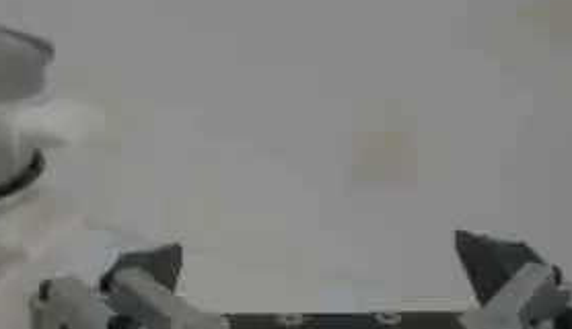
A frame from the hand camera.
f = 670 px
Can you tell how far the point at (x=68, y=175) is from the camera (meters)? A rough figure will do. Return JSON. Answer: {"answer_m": 0.72}
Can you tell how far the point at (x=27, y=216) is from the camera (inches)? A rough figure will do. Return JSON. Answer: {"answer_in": 14}
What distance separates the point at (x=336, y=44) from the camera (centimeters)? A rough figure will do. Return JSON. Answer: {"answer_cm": 67}
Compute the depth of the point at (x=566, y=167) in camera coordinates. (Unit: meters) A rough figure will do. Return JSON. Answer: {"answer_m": 0.68}
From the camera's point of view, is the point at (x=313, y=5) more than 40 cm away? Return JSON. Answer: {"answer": true}
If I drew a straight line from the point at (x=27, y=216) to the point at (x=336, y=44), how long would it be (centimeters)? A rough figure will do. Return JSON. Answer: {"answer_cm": 39}
